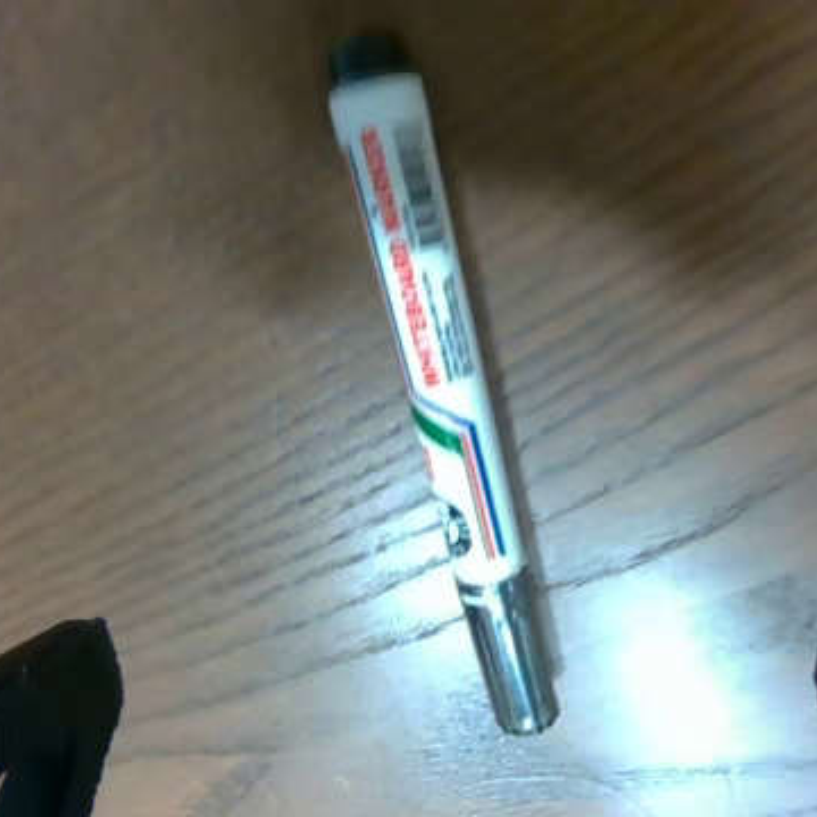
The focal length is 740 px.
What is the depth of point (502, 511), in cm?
14.1
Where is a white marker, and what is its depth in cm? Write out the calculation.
Location: (380, 105)
Edges: (408, 394), (481, 376)
Span in the image = √((481 - 408)² + (394 - 376)²) = 75 px
True span ≈ 1.3 cm
Depth = focal length · true span / span in the image = 740 · 1.3 / 75 = 12.8 cm
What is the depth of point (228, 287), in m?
0.15
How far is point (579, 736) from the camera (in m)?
0.17
